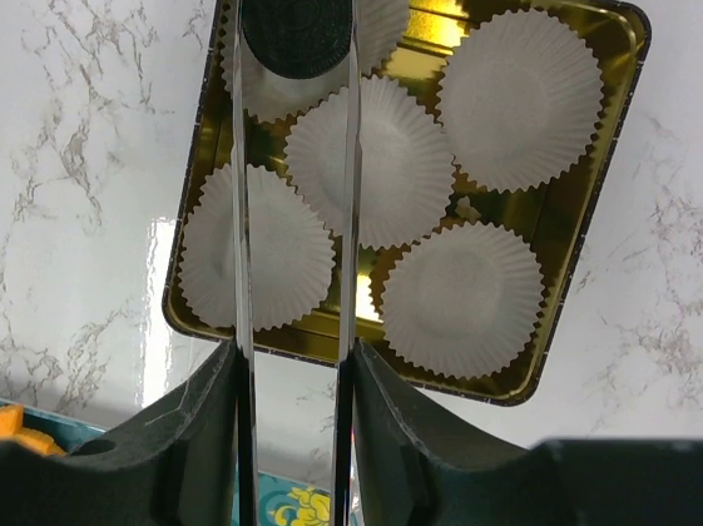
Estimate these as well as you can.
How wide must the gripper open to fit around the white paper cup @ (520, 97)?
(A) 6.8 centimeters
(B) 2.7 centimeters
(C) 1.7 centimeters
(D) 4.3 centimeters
(A)
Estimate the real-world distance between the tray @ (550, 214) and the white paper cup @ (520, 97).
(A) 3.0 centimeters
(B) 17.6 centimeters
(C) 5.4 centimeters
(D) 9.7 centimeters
(C)
